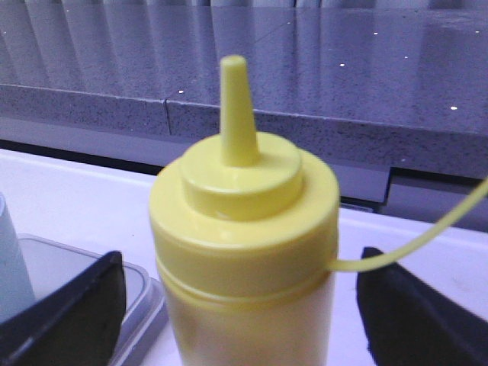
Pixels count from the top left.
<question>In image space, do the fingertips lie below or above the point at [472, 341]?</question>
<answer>above</answer>
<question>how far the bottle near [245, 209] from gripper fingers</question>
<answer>about 1.0 in</answer>
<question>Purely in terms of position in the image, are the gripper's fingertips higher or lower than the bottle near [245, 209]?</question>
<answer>lower</answer>
